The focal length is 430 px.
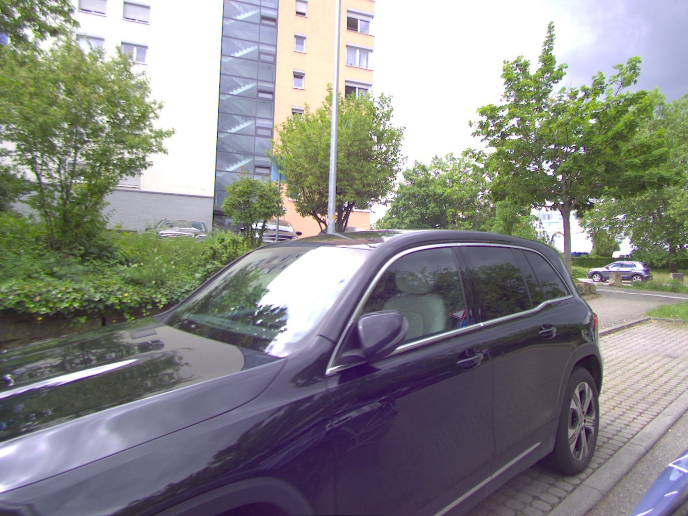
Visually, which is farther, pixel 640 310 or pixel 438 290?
pixel 640 310

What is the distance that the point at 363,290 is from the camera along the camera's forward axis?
3.16 metres

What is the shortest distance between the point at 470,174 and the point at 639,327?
56.8 m

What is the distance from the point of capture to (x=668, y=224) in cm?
4476

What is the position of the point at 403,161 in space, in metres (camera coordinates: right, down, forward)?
(1.43, -2.20, 10.15)

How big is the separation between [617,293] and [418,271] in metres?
16.6

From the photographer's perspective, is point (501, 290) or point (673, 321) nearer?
point (501, 290)

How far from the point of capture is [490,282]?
337 centimetres

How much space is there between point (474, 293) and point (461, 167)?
2485 inches

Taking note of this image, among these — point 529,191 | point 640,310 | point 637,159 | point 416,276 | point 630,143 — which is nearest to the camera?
point 416,276

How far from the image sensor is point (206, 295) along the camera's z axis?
8.72ft

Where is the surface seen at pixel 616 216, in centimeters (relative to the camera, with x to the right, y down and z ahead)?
(3002, -442, 4720)

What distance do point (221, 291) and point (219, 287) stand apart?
0.10 meters

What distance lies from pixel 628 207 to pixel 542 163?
33.0 meters

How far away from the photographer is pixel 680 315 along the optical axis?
10419 millimetres

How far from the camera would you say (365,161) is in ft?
30.5

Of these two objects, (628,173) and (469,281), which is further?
(628,173)

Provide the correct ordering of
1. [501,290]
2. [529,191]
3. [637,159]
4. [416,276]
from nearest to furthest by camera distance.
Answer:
[416,276] → [501,290] → [637,159] → [529,191]

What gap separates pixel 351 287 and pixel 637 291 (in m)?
17.6

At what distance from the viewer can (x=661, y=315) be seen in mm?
10532

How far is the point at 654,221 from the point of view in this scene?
47948 mm

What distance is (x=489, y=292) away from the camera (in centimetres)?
334

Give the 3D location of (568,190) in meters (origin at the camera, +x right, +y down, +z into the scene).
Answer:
(8.84, -2.57, 16.89)
